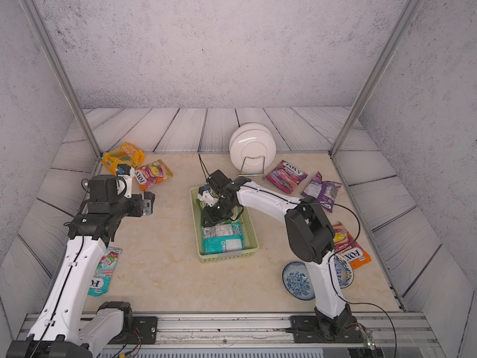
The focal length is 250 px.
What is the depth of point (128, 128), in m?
1.159
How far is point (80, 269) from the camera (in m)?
0.456
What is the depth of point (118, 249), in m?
0.907
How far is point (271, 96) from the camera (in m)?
1.033
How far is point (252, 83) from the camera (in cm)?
99.2
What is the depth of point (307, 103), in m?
1.060
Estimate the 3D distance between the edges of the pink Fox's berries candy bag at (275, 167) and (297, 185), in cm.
12.6
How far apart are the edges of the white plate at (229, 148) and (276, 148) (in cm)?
19.9
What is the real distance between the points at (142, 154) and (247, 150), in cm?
49.7
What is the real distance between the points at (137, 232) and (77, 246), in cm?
49.2
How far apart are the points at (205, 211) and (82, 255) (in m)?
0.441
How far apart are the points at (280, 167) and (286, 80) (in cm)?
37.7
